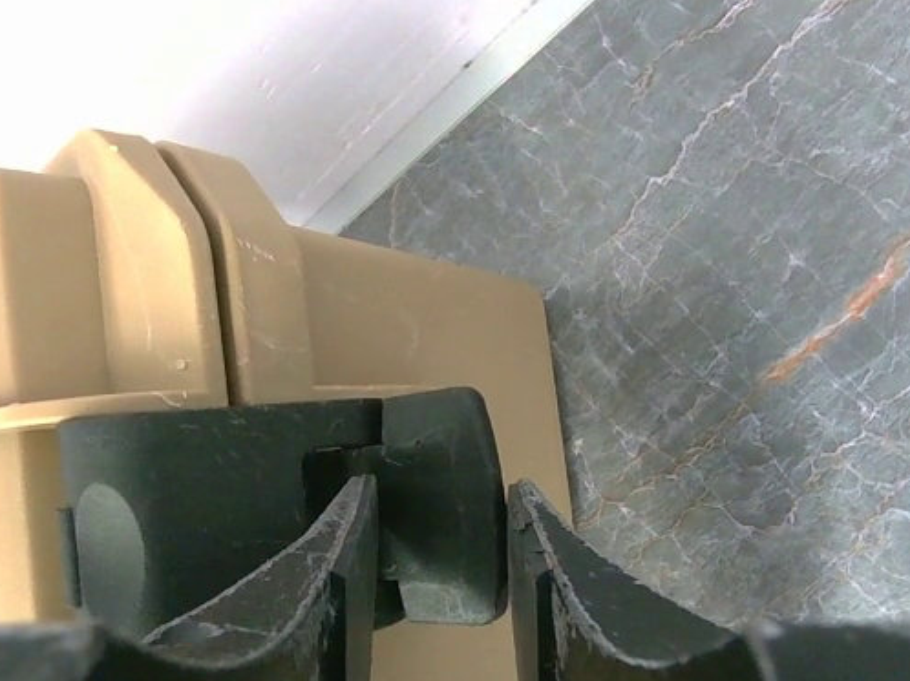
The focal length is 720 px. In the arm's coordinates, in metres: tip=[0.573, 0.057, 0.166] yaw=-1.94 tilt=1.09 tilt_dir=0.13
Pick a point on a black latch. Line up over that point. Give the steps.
Black latch: pixel (441, 450)
Where the gripper would land: (449, 495)
Gap right in the image ≈ -0.004 m
Gap up in the image ≈ 0.009 m
Image right, in the arm's axes = (cos(yaw), sin(yaw)) = (cos(-1.94), sin(-1.94)) = (-0.361, -0.933)
Image up, in the arm's axes = (-sin(yaw), cos(yaw)) = (0.933, -0.361)
Move = gap right × image right + gap up × image up = -0.004 × (-0.361, -0.933) + 0.009 × (0.933, -0.361) = (0.010, 0.000) m
Goal = tip + move = (0.573, 0.057) + (0.010, 0.000) = (0.583, 0.057) m
Distance to move = √(0.010² + 0.000²) = 0.010 m
Lined up before moving (within 0.02 m)? 0.010 < 0.02, so yes
